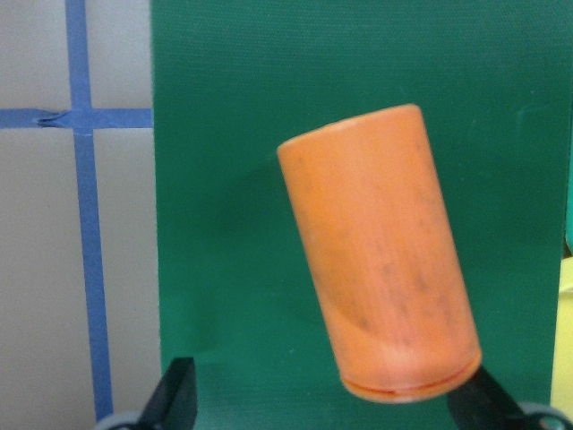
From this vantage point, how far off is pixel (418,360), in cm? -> about 11.9 cm
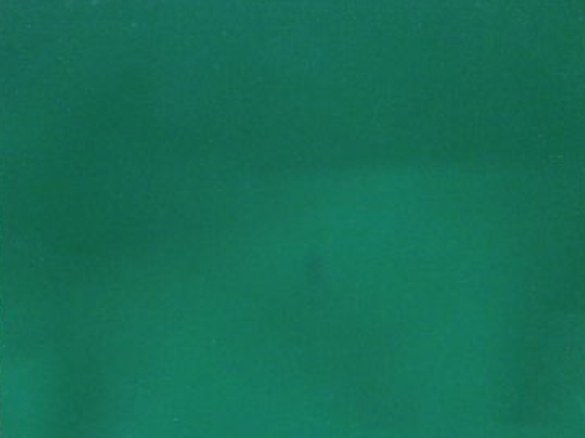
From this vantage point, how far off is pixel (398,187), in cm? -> about 15.3 cm
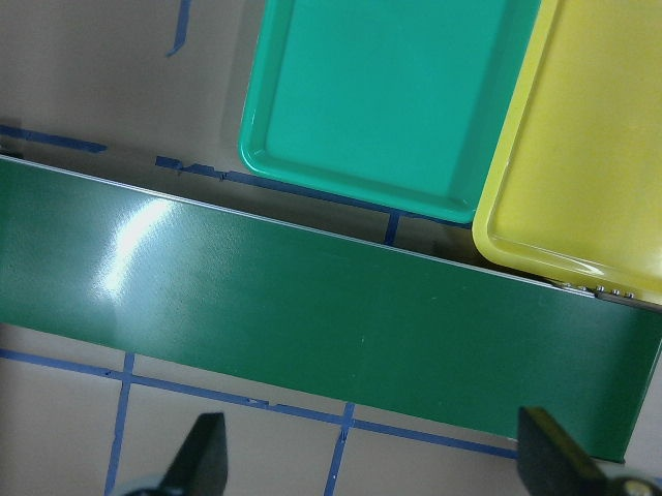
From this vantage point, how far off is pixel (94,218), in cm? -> about 42.7 cm
